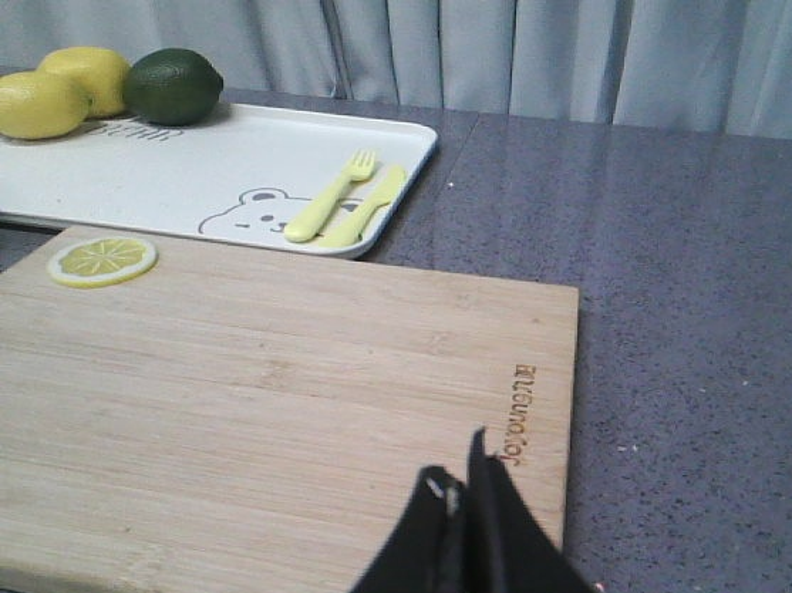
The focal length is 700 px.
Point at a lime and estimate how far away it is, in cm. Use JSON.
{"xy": [172, 88], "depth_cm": 62.6}
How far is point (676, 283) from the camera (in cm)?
46.0
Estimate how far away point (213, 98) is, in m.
0.656
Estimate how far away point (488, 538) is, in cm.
8.7
